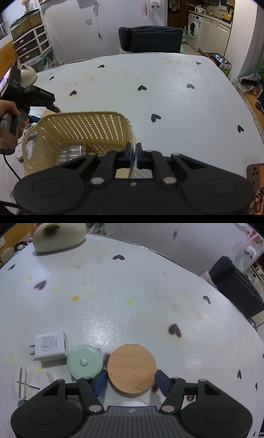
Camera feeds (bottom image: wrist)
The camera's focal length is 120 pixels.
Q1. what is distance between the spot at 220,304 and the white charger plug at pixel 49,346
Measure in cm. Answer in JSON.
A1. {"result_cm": 43.8}

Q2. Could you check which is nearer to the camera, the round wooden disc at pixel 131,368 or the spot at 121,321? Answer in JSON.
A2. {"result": "round wooden disc at pixel 131,368"}

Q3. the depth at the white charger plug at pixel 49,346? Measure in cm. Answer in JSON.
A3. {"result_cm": 13.8}

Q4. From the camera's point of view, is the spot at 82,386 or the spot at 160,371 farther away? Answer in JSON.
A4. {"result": "spot at 160,371"}

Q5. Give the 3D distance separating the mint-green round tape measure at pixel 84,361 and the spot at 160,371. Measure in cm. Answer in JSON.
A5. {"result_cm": 9.5}

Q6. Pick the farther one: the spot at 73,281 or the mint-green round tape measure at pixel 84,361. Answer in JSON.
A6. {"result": "spot at 73,281"}

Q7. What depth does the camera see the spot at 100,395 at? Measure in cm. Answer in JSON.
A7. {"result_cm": 15.6}

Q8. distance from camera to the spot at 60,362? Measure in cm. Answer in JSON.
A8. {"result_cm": 15.6}

